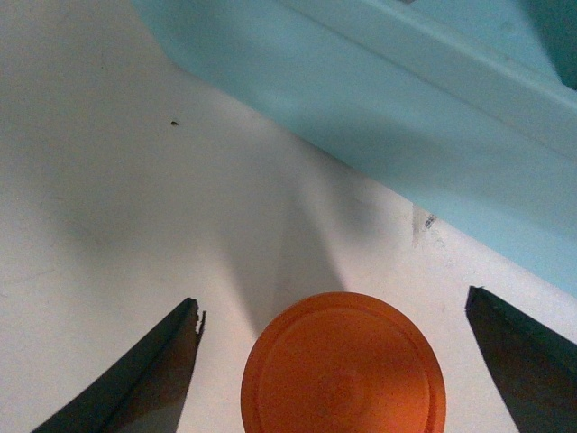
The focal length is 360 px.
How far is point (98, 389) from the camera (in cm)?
6.7
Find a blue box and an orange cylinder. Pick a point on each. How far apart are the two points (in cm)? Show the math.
Blue box: at (405, 118), depth: about 11.2 cm
Orange cylinder: at (343, 365), depth: about 8.3 cm
Offset in the image plane: about 7.0 cm
Depth offset = 11.2 - 8.3 = 2.9 cm
Straight-line distance = sqrt(offset in the image plane^2 + depth offset^2) = sqrt(7.0^2 + 2.9^2) = 7.6 cm
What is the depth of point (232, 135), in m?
0.18
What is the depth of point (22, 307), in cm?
15.7
